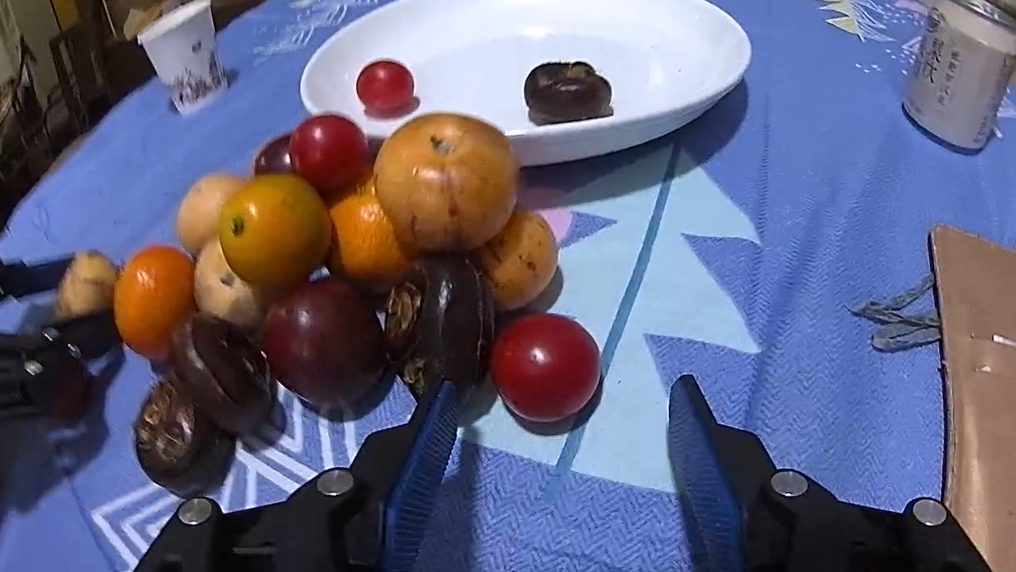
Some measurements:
Q: Please check if the cherry tomato at (546, 367)'s width goes beyond 2 cm. Format: JSON
A: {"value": true}
Q: Measure the straight-line distance from the white plate at (469, 42) to the dark fruit at (325, 350). I need it in centimetres. Format: JSON
A: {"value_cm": 26.4}
Q: How far from the camera would you say the cherry tomato at (546, 367) is in centimetres? Format: JSON
A: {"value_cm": 12.9}
